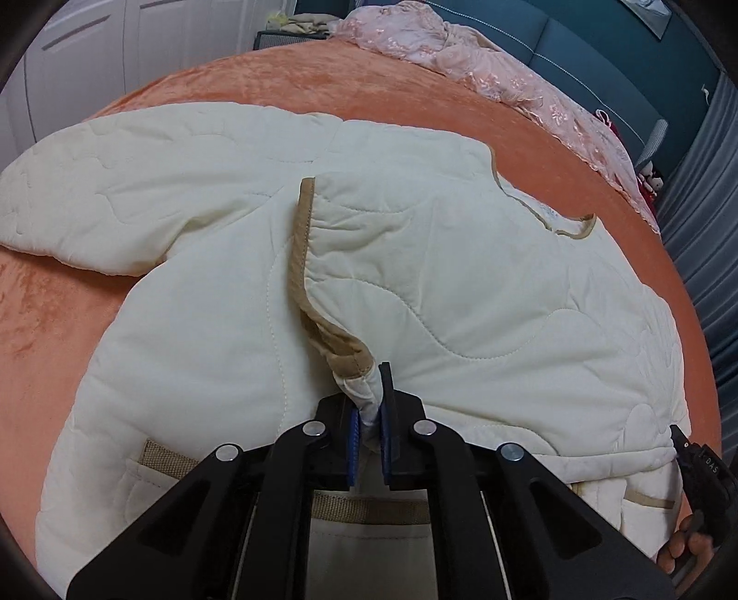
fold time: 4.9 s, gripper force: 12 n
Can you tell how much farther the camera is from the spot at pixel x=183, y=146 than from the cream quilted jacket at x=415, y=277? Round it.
0.02 meters
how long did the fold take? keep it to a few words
4.9 s
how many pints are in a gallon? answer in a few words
8 pints
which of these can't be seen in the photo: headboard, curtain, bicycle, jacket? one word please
bicycle
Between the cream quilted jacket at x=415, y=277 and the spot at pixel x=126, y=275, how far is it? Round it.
0.15 meters
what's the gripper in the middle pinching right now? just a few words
the front edge of a cream jacket
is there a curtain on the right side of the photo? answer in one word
yes
